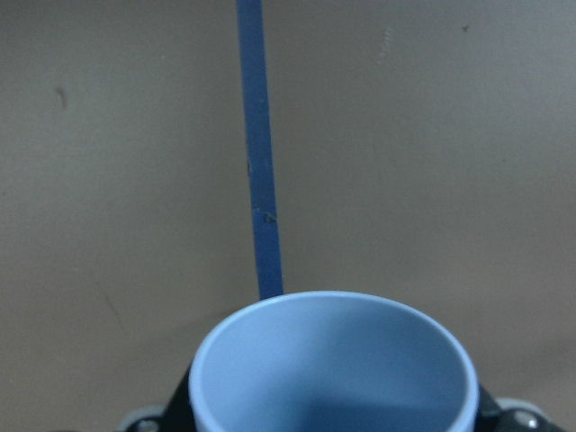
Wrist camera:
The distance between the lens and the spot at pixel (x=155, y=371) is 16.4 cm.
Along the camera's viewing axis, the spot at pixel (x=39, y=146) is 15.7 cm out.
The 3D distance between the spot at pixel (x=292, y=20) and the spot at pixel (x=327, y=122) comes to 4.4 cm.
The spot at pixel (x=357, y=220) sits 17.5 cm from the camera.
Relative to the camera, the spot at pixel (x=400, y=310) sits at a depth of 15.4 cm.
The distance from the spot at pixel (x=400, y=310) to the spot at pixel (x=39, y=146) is 14.8 cm.
